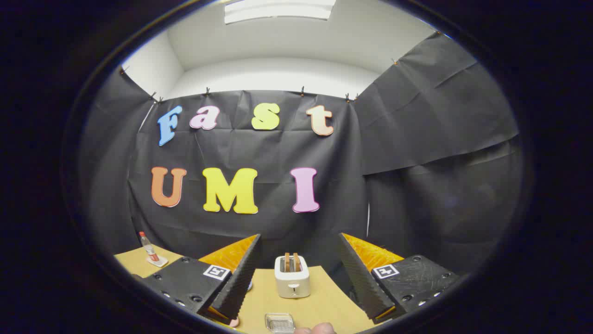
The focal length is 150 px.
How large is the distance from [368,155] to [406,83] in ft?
1.87

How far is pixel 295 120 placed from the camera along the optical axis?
1005mm

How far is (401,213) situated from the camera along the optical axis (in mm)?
573

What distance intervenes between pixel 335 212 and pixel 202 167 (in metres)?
0.89

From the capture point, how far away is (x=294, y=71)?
1.17 metres

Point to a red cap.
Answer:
[142,234]

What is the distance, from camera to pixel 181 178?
0.73 meters

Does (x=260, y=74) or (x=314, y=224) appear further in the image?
(x=260, y=74)

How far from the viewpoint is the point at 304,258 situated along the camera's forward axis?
78.5 cm

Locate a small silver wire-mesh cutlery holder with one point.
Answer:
[280, 322]

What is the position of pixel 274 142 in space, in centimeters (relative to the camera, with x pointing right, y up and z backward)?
(-17.4, 20.5, -94.7)

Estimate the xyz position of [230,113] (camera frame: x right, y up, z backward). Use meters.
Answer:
(-0.511, 0.465, -0.919)

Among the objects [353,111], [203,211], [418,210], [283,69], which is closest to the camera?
[418,210]

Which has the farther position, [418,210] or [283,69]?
[283,69]

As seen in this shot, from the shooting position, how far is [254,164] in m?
0.88

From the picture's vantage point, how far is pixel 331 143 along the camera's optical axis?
961 millimetres

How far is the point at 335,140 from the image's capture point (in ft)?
3.16

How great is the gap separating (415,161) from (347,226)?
59.6cm

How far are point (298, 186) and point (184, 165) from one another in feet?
2.52

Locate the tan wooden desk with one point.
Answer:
[324,301]
